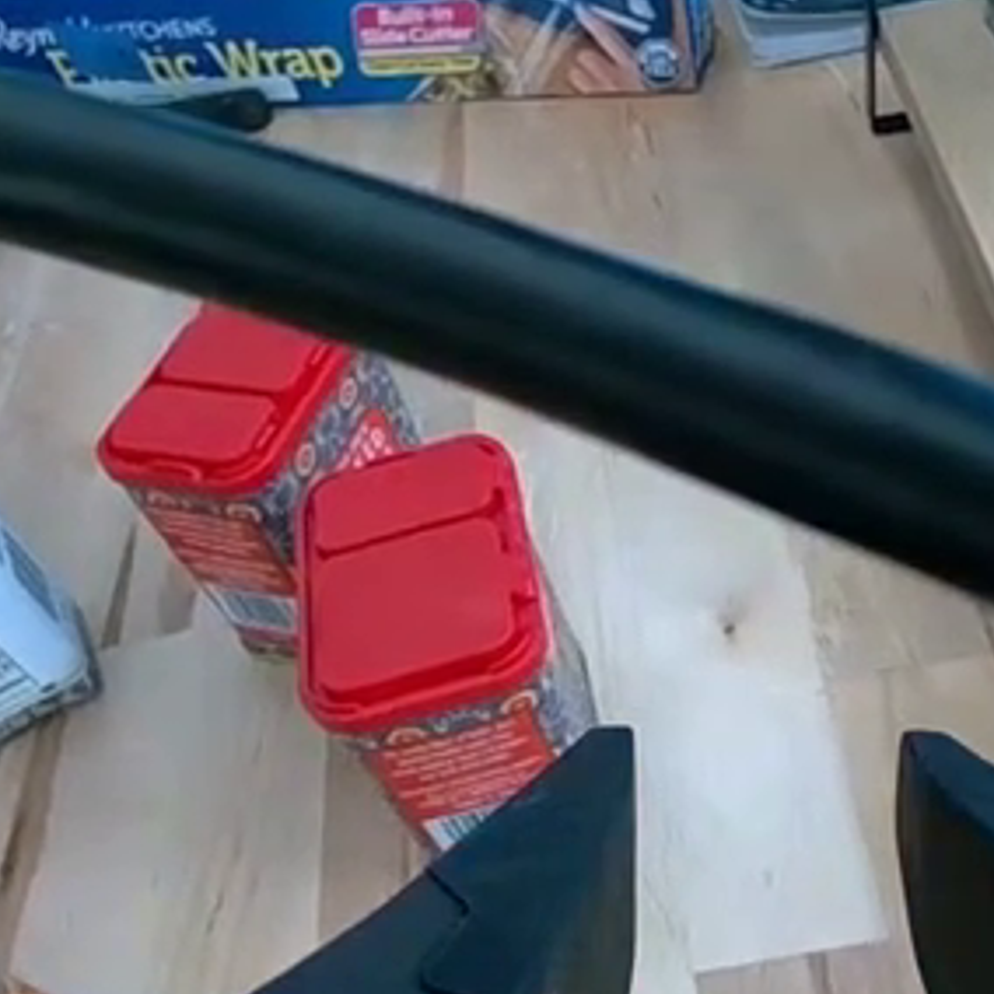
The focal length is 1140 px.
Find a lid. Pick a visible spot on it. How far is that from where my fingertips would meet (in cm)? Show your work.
Where the fingertips would meet: pixel (773, 776), depth ≈ 10.9 cm
Lid: pixel (421, 579), depth ≈ 22.1 cm
Forward = object depth - fingertip depth = 22.1 - 10.9 = 11.2 cm
Right of the fingertips ≈ -5.8 cm
Down from the fingertips ≈ -1.9 cm
Straight-line distance = √(forward² + right² + down²) = √(11.2² + (-5.8)² + (-1.9)²) = 12.8 cm
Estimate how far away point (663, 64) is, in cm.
45.7
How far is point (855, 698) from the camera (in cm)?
28.4
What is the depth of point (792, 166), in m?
0.424
